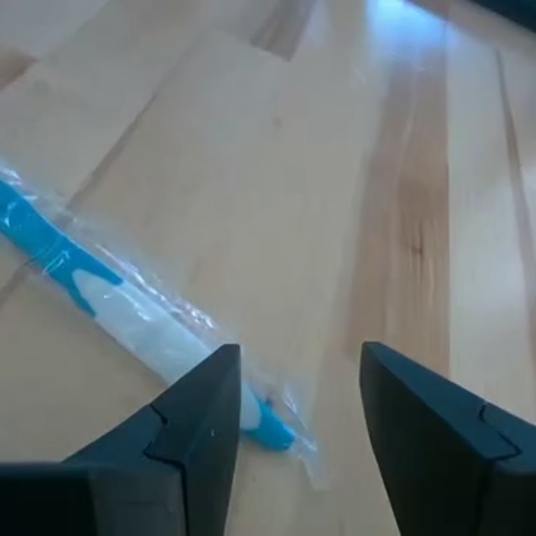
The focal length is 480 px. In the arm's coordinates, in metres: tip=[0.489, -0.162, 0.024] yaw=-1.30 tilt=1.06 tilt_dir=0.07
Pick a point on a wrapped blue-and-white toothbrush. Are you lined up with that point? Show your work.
Wrapped blue-and-white toothbrush: at (57, 255)
Going straight down, the gripper lands at: (269, 401)
Gap right in the image ~ -0.061 m
Gap up in the image ~ 0.030 m
Image right, in the arm's axes = (cos(yaw), sin(yaw)) = (cos(-1.30), sin(-1.30)) = (0.267, -0.964)
Image up, in the arm's axes = (-sin(yaw), cos(yaw)) = (0.964, 0.267)
Move = gap right * image right + gap up * image up = -0.061 * (0.267, -0.964) + 0.030 * (0.964, 0.267) = (0.013, 0.067) m
New position = tip + move = (0.489, -0.162) + (0.013, 0.067) = (0.502, -0.095) m
Distance to move = sqrt(0.013**2 + 0.067**2) = 0.068 m
Lined up (within 0.02 m)? 0.068 >= 0.02, so no
